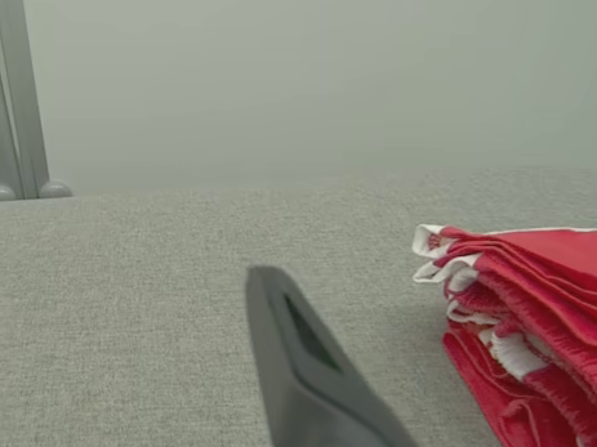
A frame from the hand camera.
Operator: How far are the point at 317,26 and the point at 562,16 from each other?
A. 149.2 centimetres
B. 45.9 centimetres
C. 82.8 centimetres
D. 25.5 centimetres
Robot: D
Operator: Work out how far the point at 108,135 is from the camera's viewpoint.
A. 127.9 centimetres
B. 72.5 centimetres
Robot: B
Operator: Could you estimate how far the point at 106,390 is from the camera?
A. 39.1 centimetres
B. 27.6 centimetres
Robot: B
Operator: Which is farther from the spot the photo was taken from, the point at 449,280 or the point at 348,397?
A. the point at 449,280
B. the point at 348,397
Robot: A
Operator: Checking: how far is the point at 562,16 from my camera right now?
A. 53.1 centimetres
B. 36.1 centimetres
C. 78.0 centimetres
D. 114.6 centimetres
Robot: C
Operator: How distant is the point at 108,135 from the point at 48,3?
A. 27.3 centimetres
B. 16.4 centimetres
Robot: B
